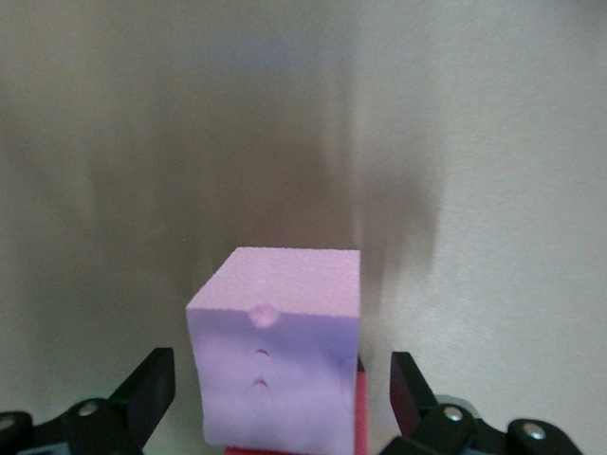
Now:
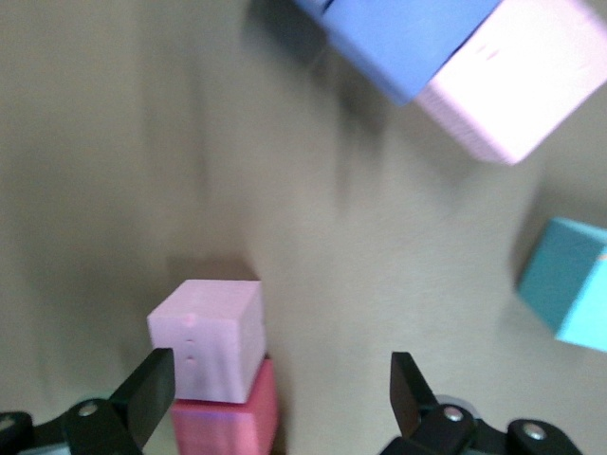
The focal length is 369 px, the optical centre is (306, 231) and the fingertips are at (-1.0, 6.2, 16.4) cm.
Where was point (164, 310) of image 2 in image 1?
[213, 296]
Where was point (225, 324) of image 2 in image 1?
[334, 324]
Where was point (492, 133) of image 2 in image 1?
out of view
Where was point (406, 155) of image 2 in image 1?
out of view
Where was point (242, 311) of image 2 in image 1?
[357, 299]
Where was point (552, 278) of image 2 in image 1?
out of view
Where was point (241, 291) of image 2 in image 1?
[338, 265]
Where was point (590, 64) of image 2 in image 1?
out of view
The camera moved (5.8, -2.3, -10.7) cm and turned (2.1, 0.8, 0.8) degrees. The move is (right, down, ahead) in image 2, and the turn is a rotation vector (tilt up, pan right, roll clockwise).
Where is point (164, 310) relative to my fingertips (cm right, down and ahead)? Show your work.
Same point in image 1: (213, 296)
Lens distortion: small
With the camera's turn undone = (213, 296) rotated by (-2.1, -0.8, -0.8) degrees = (208, 312)
Disparity in x = 208 - 164 = 44 px
Pixels from centre = 208 - 306 = -98 px
Depth = (focal length · move right - pixels from centre · move ahead) / disparity = (369 · 5.8 - (-98) · (-10.7)) / 44 = (2140.2 - 1048.6) / 44 = 1091.6 / 44 = 24.8 cm
Right of the camera = (x - centre x) · depth / focal length = (164 - 306) · 24.8 / 369 = -9.5 cm
Down from the camera = (y - centre y) · depth / focal length = (310 - 231) · 24.8 / 369 = 5.3 cm
From the fingertips = (right, down, depth) - fingertips = (-9.5, 5.3, 24.8) - (-1.0, 6.2, 16.4) = (-8.5, -0.9, 8.4) cm
Between the fingers? no
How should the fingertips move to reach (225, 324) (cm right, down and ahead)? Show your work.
Same point in image 1: (334, 324)
Lens distortion: small
With the camera's turn undone = (334, 324) rotated by (-2.1, -0.8, -0.8) degrees = (330, 338)
Disparity in x = 330 - 225 = 105 px
Pixels from centre = 330 - 306 = 24 px
Depth = (focal length · move right - pixels from centre · move ahead) / disparity = (369 · 5.8 - 24 · (-10.7)) / 105 = (2140.2 - (-256.8)) / 105 = 2397 / 105 = 22.8 cm
Right of the camera = (x - centre x) · depth / focal length = (225 - 306) · 22.8 / 369 = -5.0 cm
Down from the camera = (y - centre y) · depth / focal length = (324 - 231) · 22.8 / 369 = 5.7 cm
From the fingertips = (right, down, depth) - fingertips = (-5.0, 5.7, 22.8) - (-1.0, 6.2, 16.4) = (-4.0, -0.5, 6.4) cm
Between the fingers? no
